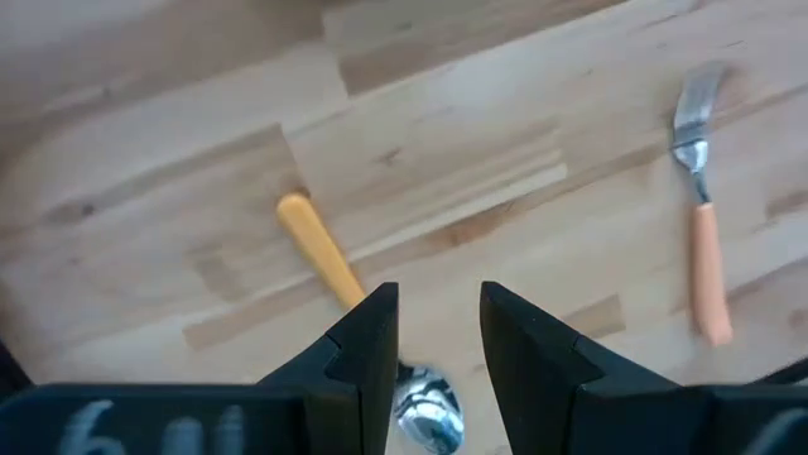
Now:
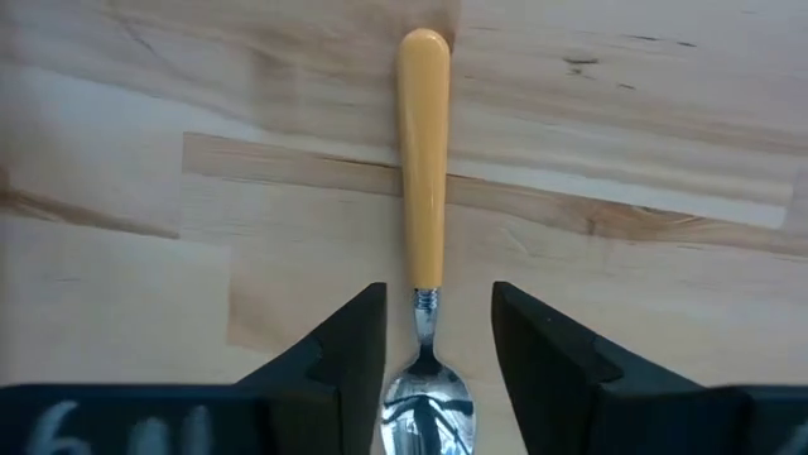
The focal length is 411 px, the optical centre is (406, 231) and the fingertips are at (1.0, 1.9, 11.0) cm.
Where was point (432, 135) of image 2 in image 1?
[327, 249]
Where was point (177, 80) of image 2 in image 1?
[161, 305]
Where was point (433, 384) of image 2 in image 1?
[412, 384]
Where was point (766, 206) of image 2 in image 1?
[551, 169]
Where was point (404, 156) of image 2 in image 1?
[318, 269]
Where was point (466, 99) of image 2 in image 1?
[338, 216]
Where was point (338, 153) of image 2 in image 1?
[279, 288]
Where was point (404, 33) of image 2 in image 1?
[276, 204]
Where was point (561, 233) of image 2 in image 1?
[439, 254]
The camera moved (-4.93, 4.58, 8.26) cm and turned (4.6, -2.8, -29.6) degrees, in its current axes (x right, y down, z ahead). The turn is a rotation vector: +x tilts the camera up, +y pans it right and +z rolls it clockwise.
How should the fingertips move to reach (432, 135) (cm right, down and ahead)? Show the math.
In image 1: (327, 249)
Lens distortion: small
Without the rotation = (327, 249) rotated by (-4.6, 2.8, 29.6) degrees = (340, 244)
Parallax in y = 244 - 135 = 109 px
Pixels from centre = 244 - 231 = 13 px
Depth = (focal length × move down - pixels from centre × move ahead) / parallax = (411 × 4.58 - 13 × 8.26) / 109 = (1882.38 - 107.38) / 109 = 1775 / 109 = 16.3 cm
Right of the camera = (x - centre x) × depth / focal length = (432 - 406) × 16.3 / 411 = 1.0 cm
Down from the camera = (y - centre y) × depth / focal length = (135 - 231) × 16.3 / 411 = -3.8 cm
Offset = (right, down, depth) - fingertips = (1.0, -3.8, 16.3) - (1.0, 1.9, 11.0) = (0.0, -5.7, 5.3) cm
Is that point where the fingertips would close? no
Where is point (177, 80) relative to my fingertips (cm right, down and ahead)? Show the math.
In image 1: (161, 305)
Lens distortion: small
Without the rotation = (161, 305) rotated by (-4.6, 2.8, 29.6) degrees = (173, 212)
Parallax in y = 212 - 80 = 132 px
Pixels from centre = 212 - 231 = -19 px
Depth = (focal length × move down - pixels from centre × move ahead) / parallax = (411 × 4.58 - (-19) × 8.26) / 132 = (1882.38 - (-156.94)) / 132 = 2039.32 / 132 = 15.4 cm
Right of the camera ≈ -8.7 cm
Down from the camera ≈ -5.8 cm
Offset = (right, down, depth) - fingertips = (-8.7, -5.8, 15.4) - (1.0, 1.9, 11.0) = (-9.7, -7.7, 4.4) cm
Is that point where the fingertips would close? no
